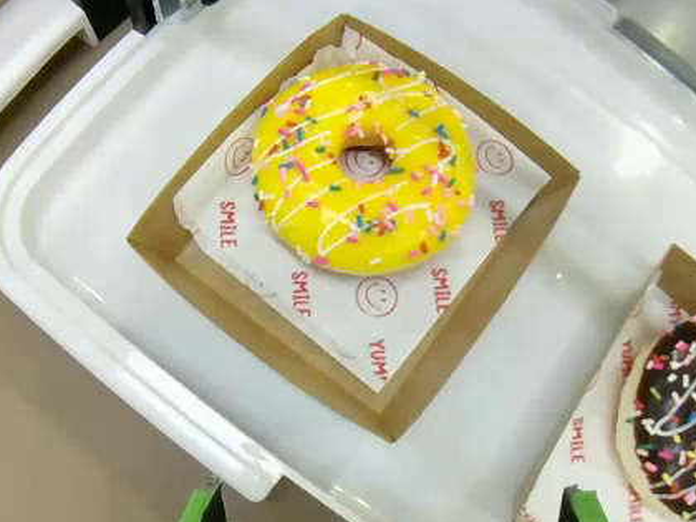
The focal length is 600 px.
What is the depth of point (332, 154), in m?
0.232
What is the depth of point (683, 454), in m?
0.220
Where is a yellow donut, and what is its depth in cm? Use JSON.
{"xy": [345, 224], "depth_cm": 22.6}
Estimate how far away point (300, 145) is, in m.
0.229
